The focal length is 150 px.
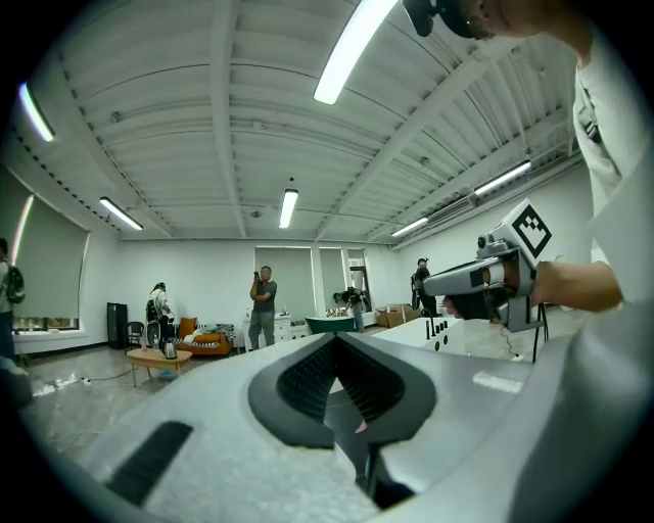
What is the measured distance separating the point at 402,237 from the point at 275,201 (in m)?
4.38

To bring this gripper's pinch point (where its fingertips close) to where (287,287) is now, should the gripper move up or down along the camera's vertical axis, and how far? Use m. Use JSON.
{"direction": "down", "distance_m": 0.714}

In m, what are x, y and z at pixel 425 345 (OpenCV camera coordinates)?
(0.937, 0.854, 1.257)

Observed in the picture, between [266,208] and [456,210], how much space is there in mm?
4238

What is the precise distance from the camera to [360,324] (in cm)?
366.2

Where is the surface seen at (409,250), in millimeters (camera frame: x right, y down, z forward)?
(2818, -302, 5146)

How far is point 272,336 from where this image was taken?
2.47 metres

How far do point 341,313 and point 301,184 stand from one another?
3.44 m

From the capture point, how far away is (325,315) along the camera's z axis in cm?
412.7

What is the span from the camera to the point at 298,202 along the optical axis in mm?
2861

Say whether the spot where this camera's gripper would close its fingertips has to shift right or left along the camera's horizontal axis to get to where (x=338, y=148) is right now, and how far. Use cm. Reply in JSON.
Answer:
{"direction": "right", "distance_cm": 10.2}

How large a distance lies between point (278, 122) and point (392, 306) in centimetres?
479.7

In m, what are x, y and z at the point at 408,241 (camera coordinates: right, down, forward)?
(2.611, -0.592, 4.827)

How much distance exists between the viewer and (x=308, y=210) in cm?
292.7

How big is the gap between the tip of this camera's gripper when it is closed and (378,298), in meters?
5.22

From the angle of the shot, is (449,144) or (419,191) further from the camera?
(419,191)

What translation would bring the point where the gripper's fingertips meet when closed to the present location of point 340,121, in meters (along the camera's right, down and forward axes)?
(0.110, -1.612, 1.278)

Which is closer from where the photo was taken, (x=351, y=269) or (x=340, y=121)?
(x=340, y=121)

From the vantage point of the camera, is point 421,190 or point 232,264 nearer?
point 421,190

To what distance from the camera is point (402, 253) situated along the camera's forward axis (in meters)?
5.44

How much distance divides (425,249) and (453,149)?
3.40m

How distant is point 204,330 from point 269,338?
1.49 meters

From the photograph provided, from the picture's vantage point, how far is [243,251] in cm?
373.6

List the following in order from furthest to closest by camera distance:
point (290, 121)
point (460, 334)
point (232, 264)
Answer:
point (232, 264) > point (460, 334) > point (290, 121)

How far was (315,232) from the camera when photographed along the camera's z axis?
431.9cm

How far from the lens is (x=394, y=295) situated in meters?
5.18

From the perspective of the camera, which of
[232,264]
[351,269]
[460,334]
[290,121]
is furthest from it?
[351,269]
